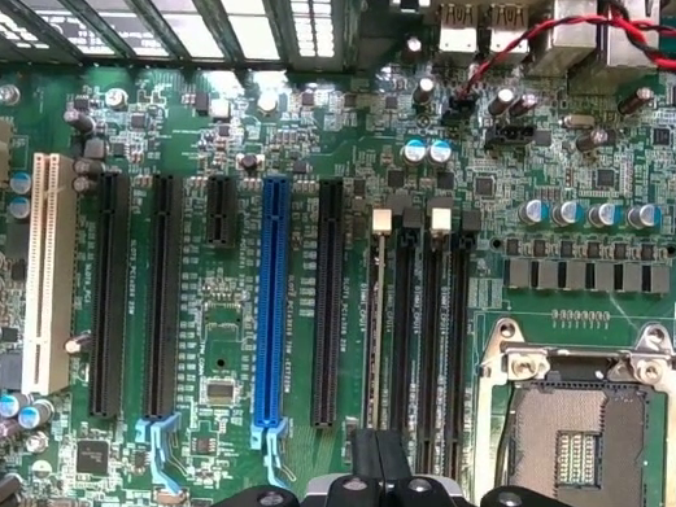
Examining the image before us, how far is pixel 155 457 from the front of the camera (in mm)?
179

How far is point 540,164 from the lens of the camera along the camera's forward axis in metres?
0.195

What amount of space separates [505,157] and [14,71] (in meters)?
0.193

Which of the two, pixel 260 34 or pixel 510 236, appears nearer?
pixel 260 34

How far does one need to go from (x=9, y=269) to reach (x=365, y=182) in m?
0.140

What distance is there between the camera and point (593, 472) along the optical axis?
0.191 m

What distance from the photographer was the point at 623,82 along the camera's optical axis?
0.180m

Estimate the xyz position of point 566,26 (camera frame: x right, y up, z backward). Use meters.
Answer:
(0.075, 0.075, -0.167)

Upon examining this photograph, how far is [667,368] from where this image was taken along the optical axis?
0.190m

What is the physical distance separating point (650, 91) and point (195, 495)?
0.225 m

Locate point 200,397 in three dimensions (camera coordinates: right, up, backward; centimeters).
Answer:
(-5.2, -5.5, -19.3)

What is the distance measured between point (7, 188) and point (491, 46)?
7.43 inches

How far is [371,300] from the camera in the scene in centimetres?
19.3

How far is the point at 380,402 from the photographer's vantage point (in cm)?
19.2

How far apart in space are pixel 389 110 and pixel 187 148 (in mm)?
79

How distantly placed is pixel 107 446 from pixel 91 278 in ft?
0.212

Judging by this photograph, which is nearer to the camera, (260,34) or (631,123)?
(260,34)

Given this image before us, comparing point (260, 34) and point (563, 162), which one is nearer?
point (260, 34)

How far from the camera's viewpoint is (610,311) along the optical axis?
0.193 metres

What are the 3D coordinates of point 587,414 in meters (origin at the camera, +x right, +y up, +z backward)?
(0.094, -0.060, -0.191)

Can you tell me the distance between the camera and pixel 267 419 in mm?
187
